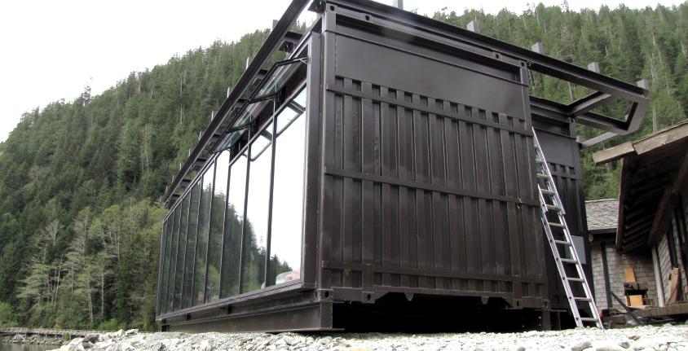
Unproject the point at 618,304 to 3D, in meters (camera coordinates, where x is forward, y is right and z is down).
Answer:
(14.80, 7.62, 3.58)

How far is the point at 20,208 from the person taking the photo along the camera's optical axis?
7388cm

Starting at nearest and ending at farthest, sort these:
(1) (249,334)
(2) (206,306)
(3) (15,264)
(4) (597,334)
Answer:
(4) (597,334) → (1) (249,334) → (2) (206,306) → (3) (15,264)

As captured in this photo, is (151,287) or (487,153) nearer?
(487,153)

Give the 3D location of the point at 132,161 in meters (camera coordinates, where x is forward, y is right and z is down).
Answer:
(75.50, -29.96, -1.96)

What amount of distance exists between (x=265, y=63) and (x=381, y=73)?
173 cm

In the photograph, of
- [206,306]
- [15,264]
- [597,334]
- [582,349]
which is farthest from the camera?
[15,264]

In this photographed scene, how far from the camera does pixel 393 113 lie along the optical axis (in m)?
5.76

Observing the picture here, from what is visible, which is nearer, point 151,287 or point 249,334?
point 249,334

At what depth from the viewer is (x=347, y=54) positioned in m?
5.61

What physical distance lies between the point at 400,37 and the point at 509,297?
3.16 meters

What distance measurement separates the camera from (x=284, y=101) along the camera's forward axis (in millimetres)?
6363

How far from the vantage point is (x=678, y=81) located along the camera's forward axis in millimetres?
50875

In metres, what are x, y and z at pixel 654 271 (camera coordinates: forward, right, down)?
(14.05, 8.18, 2.54)

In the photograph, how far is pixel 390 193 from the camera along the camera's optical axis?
544 cm

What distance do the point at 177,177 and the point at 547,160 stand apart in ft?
26.1

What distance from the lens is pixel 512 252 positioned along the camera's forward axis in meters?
6.06

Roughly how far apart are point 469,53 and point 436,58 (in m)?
0.49

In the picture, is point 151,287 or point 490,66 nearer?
point 490,66

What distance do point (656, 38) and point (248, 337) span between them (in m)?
65.4

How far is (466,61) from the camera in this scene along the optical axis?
6582 millimetres

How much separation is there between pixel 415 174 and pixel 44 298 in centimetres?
5902

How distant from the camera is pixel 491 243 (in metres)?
5.98
